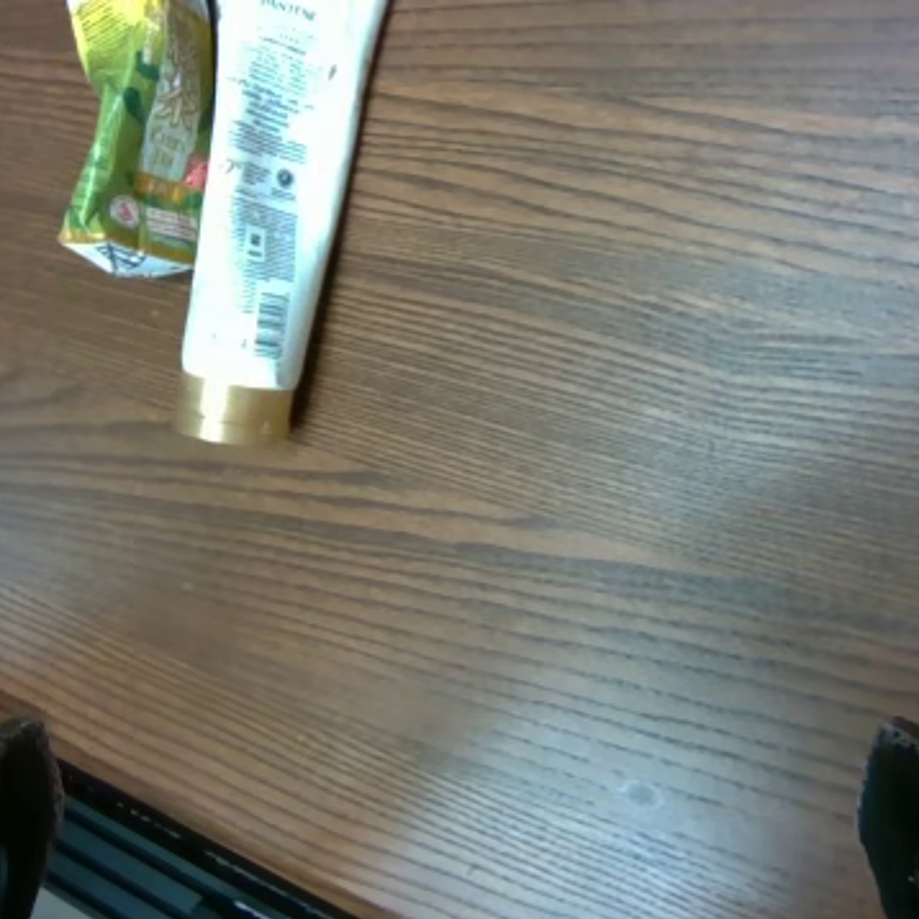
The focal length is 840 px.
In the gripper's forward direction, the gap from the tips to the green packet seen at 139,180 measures 299 millimetres.
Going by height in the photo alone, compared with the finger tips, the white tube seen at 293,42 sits higher.
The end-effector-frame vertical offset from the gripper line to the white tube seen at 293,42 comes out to 84 millimetres up.
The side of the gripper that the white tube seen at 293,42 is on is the left.
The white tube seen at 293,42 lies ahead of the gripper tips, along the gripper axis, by 288 millimetres.
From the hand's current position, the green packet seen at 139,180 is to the left.
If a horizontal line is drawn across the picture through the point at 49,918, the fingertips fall above it.
